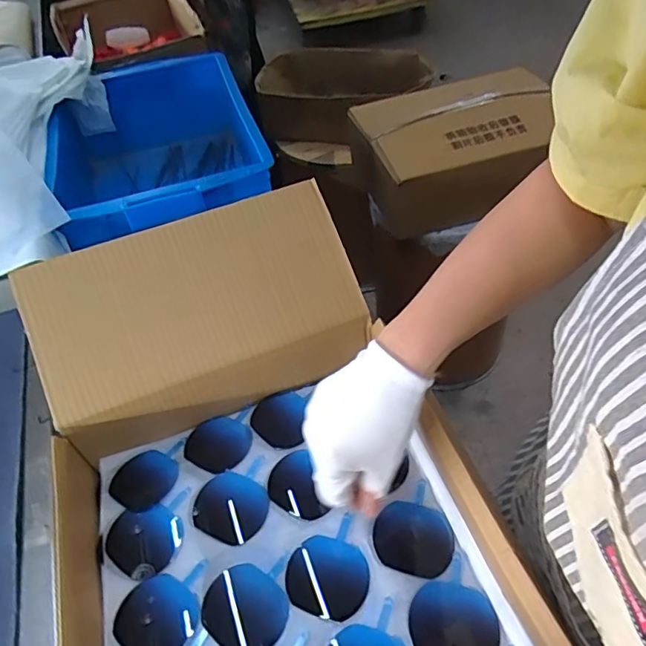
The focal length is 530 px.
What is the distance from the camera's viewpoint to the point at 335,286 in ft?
1.69

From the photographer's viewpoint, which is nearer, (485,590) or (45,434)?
(485,590)

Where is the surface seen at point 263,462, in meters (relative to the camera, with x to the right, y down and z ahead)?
(-0.053, 0.125, 0.474)

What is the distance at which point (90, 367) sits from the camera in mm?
459

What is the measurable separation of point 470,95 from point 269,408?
87.7 cm

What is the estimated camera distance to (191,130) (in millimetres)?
1018

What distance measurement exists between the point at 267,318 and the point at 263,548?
0.20m

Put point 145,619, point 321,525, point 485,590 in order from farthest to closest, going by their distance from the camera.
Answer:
1. point 145,619
2. point 321,525
3. point 485,590

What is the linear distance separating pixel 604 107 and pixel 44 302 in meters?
0.44

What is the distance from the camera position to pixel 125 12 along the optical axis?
130.1cm

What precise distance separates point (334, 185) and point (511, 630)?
1.22 m

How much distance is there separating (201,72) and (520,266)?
0.79 m

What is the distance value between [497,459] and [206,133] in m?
1.03

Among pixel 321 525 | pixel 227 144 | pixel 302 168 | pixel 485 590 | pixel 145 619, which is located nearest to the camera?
pixel 485 590

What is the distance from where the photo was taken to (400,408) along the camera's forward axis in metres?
0.37

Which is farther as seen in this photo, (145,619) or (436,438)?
(145,619)

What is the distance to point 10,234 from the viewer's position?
0.62m

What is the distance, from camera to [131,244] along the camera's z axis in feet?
1.60

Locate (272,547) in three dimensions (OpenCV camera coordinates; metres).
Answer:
(-0.040, 0.181, 0.428)

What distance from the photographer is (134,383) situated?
0.46m

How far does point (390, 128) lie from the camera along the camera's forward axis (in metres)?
1.07

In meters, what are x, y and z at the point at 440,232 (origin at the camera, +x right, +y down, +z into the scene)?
(0.241, -0.185, 1.087)

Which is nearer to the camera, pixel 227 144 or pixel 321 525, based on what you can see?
pixel 321 525
